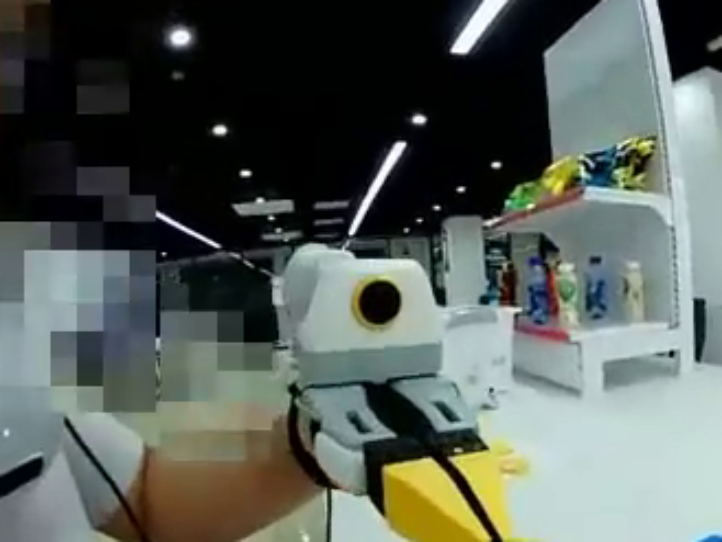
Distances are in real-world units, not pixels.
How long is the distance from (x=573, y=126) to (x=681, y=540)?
1.59 metres

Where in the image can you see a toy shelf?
(576,284)

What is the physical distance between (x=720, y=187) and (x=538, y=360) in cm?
198.4

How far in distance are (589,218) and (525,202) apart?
283 millimetres

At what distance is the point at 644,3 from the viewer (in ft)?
3.62

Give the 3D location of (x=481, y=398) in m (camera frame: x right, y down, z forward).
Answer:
(0.287, 0.309, 1.061)

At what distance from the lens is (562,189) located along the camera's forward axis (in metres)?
1.21

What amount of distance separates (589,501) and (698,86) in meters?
3.01

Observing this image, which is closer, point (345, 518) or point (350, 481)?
point (350, 481)

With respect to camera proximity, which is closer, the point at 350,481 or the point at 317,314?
the point at 350,481

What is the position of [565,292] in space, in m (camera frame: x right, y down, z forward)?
(0.535, 0.052, 1.133)

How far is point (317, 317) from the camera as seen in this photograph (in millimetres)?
234

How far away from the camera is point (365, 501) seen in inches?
24.46

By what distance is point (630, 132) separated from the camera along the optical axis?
4.040 feet

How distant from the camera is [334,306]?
0.23m

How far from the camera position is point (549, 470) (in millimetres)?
618

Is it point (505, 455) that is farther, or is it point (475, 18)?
point (475, 18)

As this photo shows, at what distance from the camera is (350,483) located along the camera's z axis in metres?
0.19
